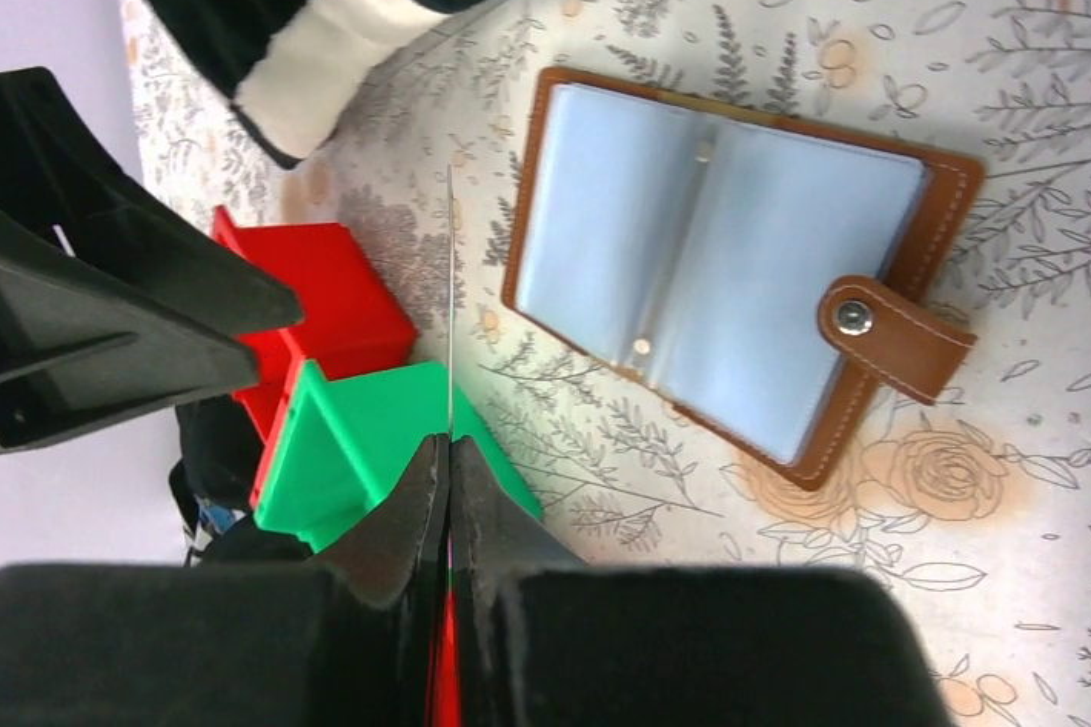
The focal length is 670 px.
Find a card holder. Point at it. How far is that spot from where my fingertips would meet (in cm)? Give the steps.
Where the fingertips would meet: pixel (451, 447), depth ≈ 14.9 cm
Card holder: pixel (704, 208), depth ≈ 21.8 cm
Forward = object depth - fingertip depth = 21.8 - 14.9 = 6.9 cm
Right of the fingertips ≈ 8.3 cm
Down from the fingertips ≈ -7.0 cm
Total distance = sqrt(forward^2 + right^2 + down^2) = sqrt(6.9^2 + 8.3^2 + (-7.0)^2) = 12.9 cm
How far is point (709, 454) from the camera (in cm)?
24.3
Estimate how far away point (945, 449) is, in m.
0.184
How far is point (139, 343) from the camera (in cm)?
19.0
